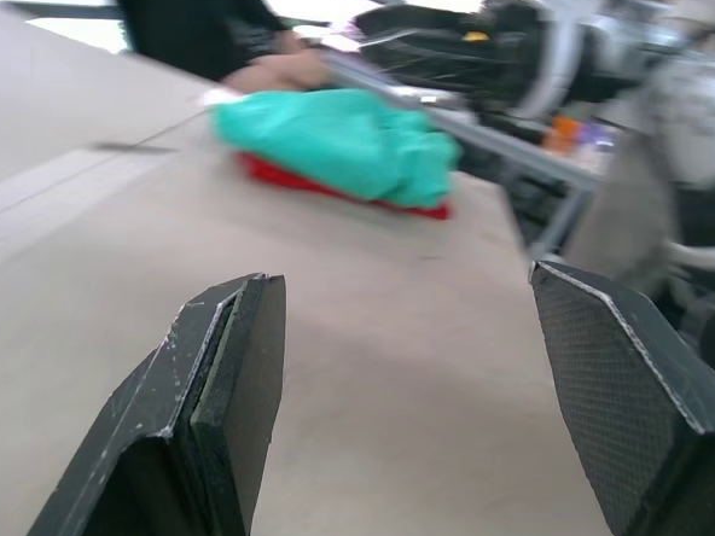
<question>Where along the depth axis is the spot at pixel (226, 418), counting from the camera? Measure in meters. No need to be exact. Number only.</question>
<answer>0.06</answer>
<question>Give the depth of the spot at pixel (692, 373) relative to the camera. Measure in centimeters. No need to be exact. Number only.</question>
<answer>6</answer>
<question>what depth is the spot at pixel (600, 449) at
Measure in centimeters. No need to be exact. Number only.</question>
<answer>7</answer>
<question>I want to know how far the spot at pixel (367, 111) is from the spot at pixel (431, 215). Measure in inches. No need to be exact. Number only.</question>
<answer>5</answer>
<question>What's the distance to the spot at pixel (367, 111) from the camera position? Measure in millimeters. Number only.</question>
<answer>503</answer>
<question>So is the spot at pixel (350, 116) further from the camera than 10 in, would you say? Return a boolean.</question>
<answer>true</answer>
